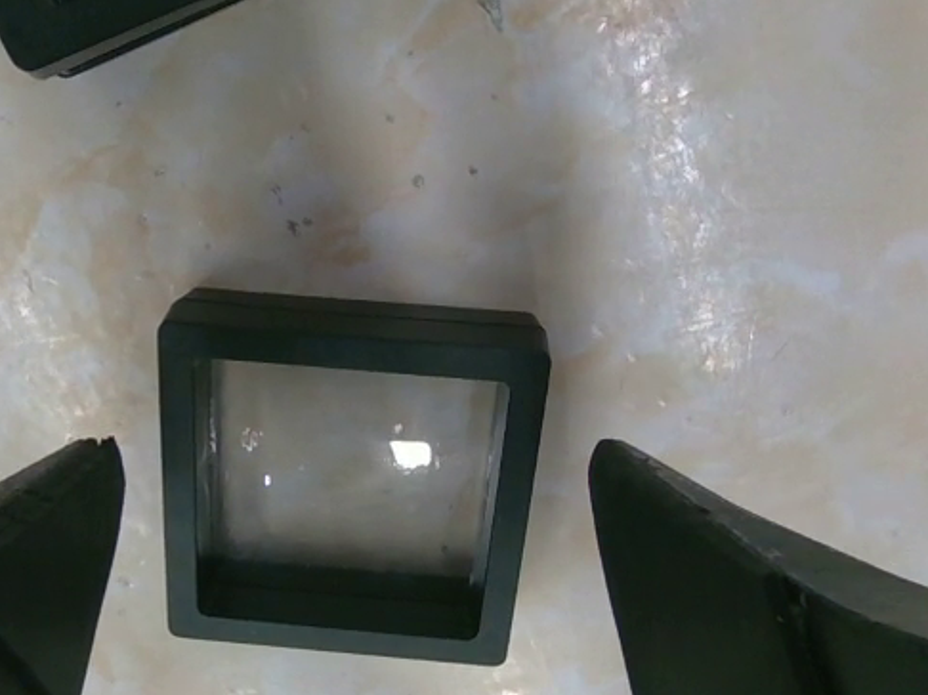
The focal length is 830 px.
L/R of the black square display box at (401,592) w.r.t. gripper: right
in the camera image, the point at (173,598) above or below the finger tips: below
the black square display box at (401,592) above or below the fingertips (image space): below
